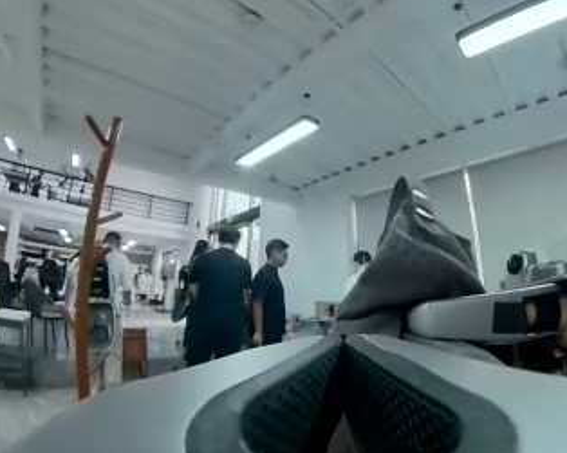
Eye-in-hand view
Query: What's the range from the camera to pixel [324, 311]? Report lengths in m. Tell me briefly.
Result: Maybe 4.01 m.
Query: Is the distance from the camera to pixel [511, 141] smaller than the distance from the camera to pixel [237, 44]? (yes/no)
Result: No
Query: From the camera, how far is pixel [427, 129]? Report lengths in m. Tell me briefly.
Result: Estimated at 2.64 m.
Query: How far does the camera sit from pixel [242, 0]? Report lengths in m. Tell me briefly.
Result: Maybe 1.40 m.
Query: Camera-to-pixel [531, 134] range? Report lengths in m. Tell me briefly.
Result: I'd estimate 1.99 m.
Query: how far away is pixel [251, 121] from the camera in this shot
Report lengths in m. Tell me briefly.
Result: The depth is 2.64 m.
